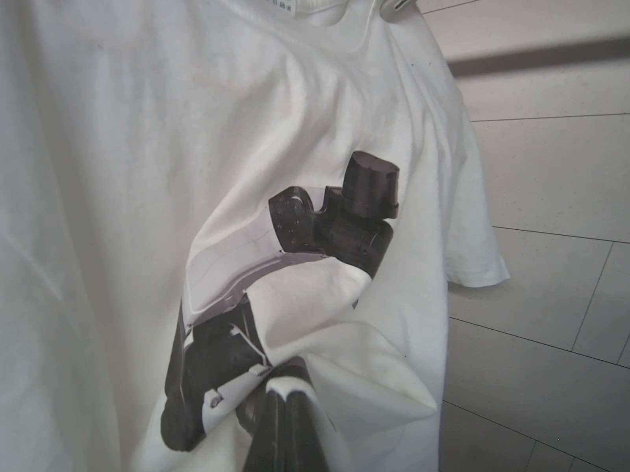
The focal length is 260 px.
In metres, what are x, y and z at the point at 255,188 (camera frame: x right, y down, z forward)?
(-0.036, -0.025, 0.154)

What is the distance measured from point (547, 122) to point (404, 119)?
0.220 meters

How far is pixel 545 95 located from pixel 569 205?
4.60 inches

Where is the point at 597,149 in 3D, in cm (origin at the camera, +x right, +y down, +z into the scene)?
(29.4, -8.4, 32.2)

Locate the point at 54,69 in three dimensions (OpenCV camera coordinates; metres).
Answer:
(-0.101, -0.060, 0.094)

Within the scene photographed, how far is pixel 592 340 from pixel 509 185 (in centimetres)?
19.1

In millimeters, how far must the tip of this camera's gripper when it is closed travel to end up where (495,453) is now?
464

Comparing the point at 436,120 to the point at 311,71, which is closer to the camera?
the point at 311,71

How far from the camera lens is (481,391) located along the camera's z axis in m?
0.393

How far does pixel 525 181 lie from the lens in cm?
34.7

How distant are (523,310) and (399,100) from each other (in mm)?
306

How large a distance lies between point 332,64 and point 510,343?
0.386 metres

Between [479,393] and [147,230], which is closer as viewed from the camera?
[147,230]

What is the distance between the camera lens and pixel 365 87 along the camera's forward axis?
0.694 ft

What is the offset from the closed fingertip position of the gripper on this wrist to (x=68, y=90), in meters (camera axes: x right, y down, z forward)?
(-0.088, -0.110, 0.006)

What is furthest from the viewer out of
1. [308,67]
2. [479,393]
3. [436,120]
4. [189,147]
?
[479,393]

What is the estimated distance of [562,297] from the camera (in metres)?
0.347

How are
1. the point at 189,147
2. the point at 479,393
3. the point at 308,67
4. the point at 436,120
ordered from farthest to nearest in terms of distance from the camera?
the point at 479,393 → the point at 436,120 → the point at 308,67 → the point at 189,147

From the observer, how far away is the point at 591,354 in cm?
34.3

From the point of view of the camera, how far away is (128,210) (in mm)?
114

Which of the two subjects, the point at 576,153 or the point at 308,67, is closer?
the point at 308,67

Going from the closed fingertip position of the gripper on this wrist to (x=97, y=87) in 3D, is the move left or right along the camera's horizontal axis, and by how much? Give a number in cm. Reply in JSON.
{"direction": "left", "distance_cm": 8.2}

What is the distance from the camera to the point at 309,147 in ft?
0.595

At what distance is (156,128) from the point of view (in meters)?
0.123

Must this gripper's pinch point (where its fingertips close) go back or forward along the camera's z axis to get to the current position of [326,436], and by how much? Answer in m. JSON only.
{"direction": "back", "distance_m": 0.028}

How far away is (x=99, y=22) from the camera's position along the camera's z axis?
0.107m

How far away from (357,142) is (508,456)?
18.18 inches
